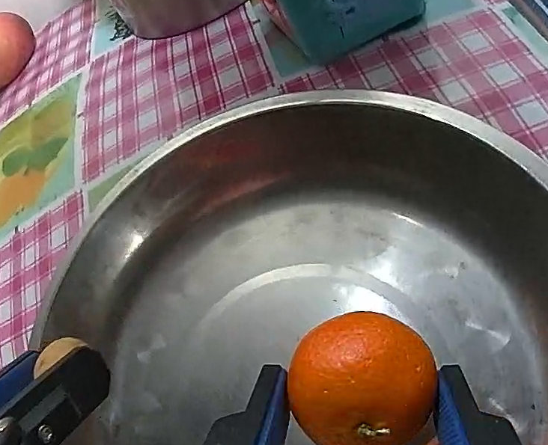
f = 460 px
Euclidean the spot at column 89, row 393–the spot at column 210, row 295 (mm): 74
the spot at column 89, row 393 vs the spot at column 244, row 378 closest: spot at column 89, row 393
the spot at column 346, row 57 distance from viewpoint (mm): 224
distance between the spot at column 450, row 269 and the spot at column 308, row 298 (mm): 55
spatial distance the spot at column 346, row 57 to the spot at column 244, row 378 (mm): 162
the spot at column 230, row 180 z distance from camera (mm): 195
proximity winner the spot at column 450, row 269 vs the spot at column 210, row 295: spot at column 450, row 269
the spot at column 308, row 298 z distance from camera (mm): 176
